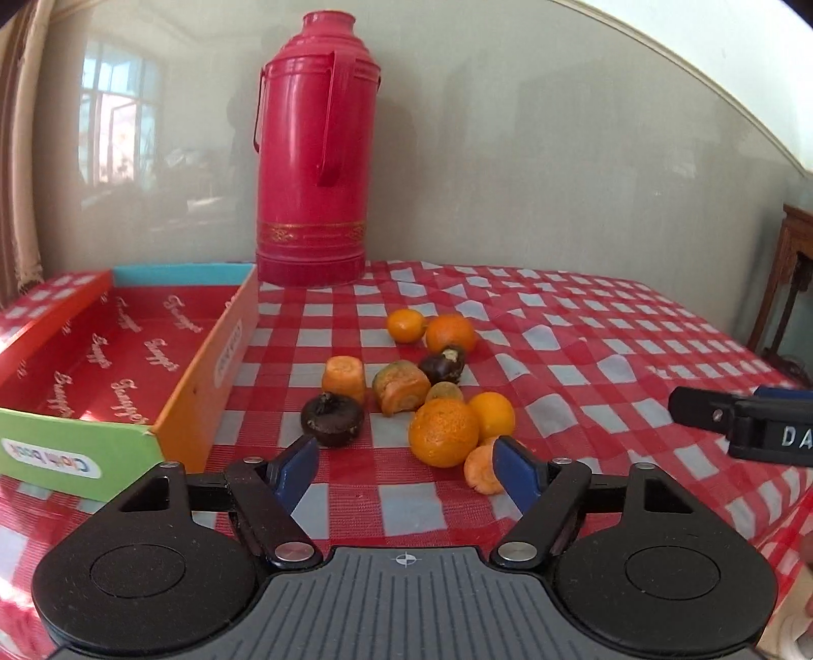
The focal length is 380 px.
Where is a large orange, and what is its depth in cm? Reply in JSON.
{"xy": [444, 427], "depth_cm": 19.5}
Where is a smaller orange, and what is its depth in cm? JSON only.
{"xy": [405, 324], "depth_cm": 32.9}
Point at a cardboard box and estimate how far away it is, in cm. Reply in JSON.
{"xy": [120, 365], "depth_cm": 25.0}
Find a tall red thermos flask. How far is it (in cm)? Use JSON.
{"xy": [320, 83], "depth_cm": 33.3}
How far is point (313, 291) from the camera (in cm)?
43.6
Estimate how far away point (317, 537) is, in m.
0.158
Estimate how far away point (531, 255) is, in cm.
65.0
